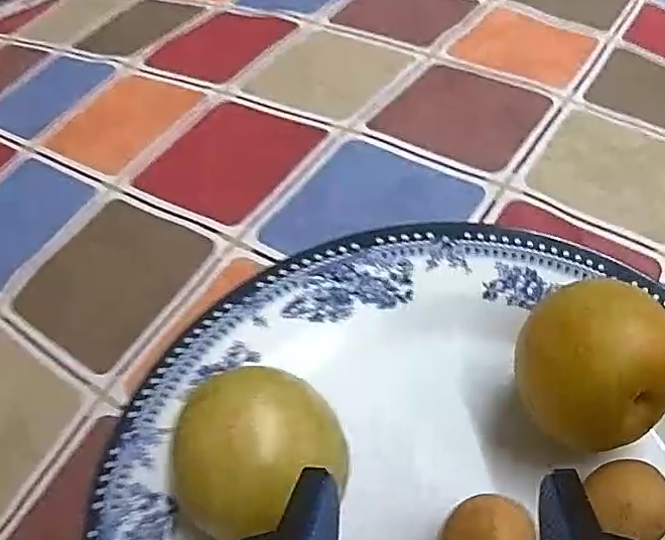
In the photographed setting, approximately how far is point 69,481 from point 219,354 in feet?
0.222

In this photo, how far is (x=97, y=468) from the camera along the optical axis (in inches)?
6.75

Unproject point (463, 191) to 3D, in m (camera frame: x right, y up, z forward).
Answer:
(0.052, 0.032, 0.246)

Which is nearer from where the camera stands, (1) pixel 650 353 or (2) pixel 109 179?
(1) pixel 650 353

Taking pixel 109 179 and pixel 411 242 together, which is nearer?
pixel 411 242

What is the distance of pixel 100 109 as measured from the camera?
31.2cm

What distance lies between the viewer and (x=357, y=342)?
0.199 meters

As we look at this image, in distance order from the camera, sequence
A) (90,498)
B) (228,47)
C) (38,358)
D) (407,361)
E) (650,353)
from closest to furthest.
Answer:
(650,353)
(90,498)
(407,361)
(38,358)
(228,47)

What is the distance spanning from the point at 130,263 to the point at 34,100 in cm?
16.7

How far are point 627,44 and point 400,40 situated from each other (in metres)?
0.132

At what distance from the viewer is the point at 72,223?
259 millimetres

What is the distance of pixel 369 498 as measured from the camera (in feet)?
0.554

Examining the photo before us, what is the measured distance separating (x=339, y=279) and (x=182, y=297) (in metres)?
0.061

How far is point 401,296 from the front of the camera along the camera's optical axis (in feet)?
0.672

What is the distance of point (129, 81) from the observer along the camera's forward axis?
1.071ft

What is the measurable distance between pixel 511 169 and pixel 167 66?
7.87 inches

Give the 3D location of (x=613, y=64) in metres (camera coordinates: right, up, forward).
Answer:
(0.148, 0.116, 0.301)

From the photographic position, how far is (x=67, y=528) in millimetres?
174

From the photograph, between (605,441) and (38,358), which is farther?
(38,358)

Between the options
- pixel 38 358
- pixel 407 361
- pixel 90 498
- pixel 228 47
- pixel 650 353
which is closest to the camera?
pixel 650 353

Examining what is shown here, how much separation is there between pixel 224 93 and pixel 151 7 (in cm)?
13.8

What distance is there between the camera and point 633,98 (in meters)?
0.281

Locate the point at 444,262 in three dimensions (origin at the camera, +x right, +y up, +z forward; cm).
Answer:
(3.8, 0.3, 20.9)
